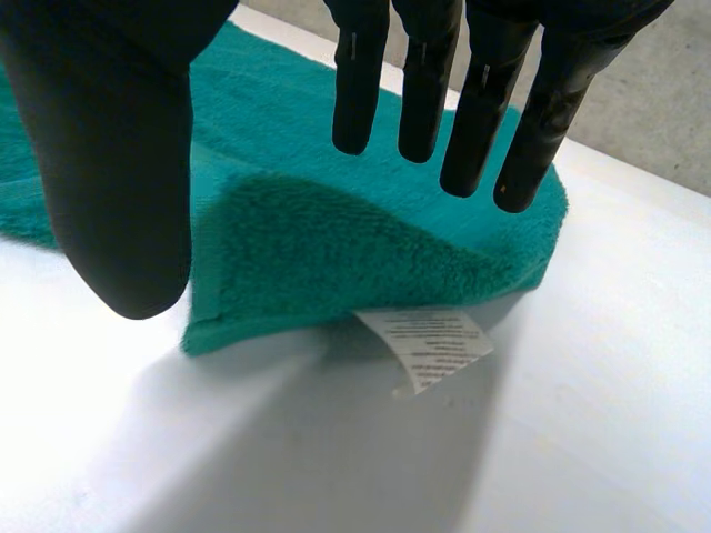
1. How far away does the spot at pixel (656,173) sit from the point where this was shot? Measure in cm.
55.7 centimeters.
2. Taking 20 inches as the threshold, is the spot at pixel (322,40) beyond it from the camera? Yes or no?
Yes.
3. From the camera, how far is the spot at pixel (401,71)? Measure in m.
0.666 meters.
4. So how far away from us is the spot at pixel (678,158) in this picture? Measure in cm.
54.0 centimeters.
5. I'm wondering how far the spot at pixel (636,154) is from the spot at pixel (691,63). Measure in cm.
11.1 centimeters.
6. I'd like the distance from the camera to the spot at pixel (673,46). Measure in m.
0.502 meters.
